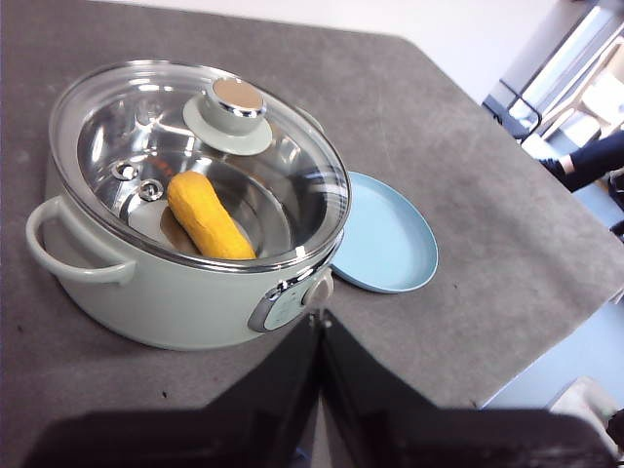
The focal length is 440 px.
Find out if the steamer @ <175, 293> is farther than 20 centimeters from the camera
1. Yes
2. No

1

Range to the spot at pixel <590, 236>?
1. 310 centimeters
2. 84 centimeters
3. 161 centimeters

2

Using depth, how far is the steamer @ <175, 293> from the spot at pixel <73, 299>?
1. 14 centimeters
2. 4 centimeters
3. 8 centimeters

1

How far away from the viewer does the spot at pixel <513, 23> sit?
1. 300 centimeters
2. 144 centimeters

2

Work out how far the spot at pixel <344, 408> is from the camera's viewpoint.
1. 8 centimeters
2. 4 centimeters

1

